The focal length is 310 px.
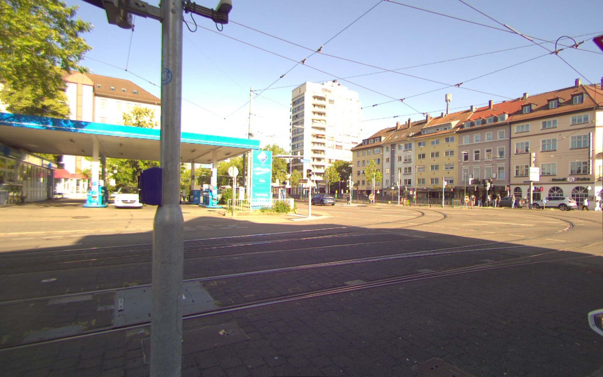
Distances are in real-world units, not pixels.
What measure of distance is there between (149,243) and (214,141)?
1579 cm

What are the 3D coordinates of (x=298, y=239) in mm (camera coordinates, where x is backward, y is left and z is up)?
(-8602, 155, -1311)

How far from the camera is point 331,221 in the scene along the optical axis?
48.9 ft

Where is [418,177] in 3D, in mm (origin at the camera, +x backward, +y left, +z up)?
(-71621, -26503, 3004)

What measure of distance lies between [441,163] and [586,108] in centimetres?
2489

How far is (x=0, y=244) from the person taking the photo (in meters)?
7.64

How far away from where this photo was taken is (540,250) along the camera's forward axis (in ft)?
25.6

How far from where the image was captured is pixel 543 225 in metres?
13.6

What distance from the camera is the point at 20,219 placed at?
43.4 ft

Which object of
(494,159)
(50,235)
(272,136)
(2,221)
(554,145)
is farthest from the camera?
(494,159)

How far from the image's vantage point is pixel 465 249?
24.8ft

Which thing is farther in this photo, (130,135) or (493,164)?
(493,164)

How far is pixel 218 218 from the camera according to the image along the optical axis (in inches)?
614

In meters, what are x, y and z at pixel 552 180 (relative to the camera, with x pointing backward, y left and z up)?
(-49.06, -39.51, 1.53)

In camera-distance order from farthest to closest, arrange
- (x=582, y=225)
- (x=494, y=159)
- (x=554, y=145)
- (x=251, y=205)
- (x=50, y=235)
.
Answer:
(x=494, y=159) → (x=554, y=145) → (x=251, y=205) → (x=582, y=225) → (x=50, y=235)

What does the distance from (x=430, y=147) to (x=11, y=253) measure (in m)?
71.9

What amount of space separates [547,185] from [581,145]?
714 centimetres

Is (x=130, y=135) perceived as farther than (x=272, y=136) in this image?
No

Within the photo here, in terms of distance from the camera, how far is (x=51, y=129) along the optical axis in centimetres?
1874

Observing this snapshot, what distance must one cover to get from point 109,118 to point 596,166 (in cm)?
7798

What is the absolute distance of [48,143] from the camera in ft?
81.2

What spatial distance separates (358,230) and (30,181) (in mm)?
32582

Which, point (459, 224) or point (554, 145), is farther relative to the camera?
point (554, 145)
